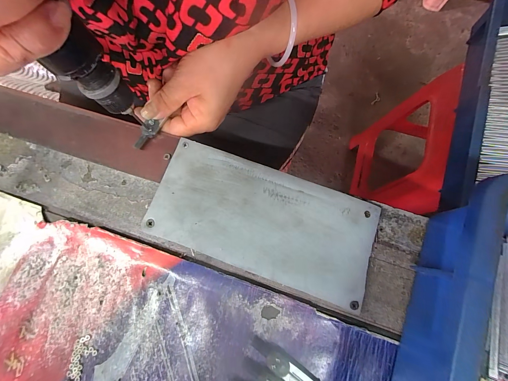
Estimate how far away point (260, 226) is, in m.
0.214
